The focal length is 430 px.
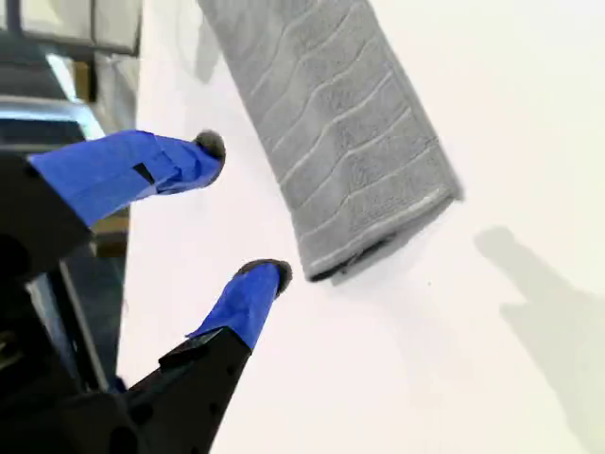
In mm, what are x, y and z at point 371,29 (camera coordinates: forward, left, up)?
(245, -37, 112)

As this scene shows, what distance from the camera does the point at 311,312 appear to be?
1.096 feet

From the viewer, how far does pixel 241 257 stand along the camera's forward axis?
0.389 meters

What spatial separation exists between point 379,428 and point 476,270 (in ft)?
0.460

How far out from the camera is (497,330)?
0.208 meters

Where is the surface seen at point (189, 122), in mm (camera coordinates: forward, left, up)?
(438, 119, 106)

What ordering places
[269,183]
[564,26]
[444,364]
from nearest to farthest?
[564,26] → [444,364] → [269,183]

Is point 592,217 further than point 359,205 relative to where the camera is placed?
No

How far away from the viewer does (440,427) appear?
0.246m

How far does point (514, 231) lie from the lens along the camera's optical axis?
0.635ft

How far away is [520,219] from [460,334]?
0.071 meters

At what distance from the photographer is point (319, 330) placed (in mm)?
329

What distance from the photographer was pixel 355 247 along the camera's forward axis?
0.262 m

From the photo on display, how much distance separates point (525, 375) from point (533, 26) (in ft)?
0.502

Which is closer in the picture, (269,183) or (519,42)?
(519,42)

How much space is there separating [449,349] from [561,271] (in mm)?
78

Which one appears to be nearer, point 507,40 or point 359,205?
point 507,40

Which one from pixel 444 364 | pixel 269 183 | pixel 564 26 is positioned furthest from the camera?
pixel 269 183

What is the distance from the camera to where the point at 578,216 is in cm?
17.1

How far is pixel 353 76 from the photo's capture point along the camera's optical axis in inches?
10.07

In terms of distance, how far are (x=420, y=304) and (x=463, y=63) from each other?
12.9 centimetres

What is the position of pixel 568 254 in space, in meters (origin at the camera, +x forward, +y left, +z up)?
(0.176, -0.108, -0.012)

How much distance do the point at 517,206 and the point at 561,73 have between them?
5.6 centimetres
